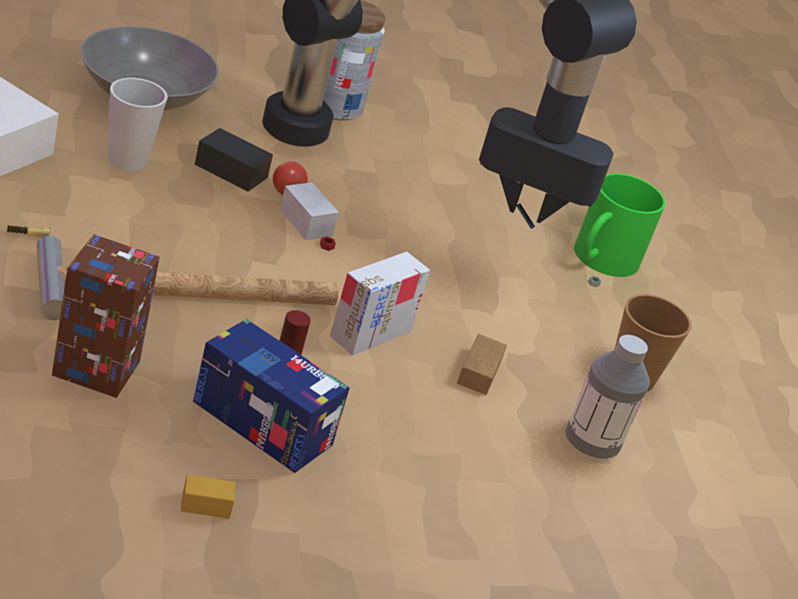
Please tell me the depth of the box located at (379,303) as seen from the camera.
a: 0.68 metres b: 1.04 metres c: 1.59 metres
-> c
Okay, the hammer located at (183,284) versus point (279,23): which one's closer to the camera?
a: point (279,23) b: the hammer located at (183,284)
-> b
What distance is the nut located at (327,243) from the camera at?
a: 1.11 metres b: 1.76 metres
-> b
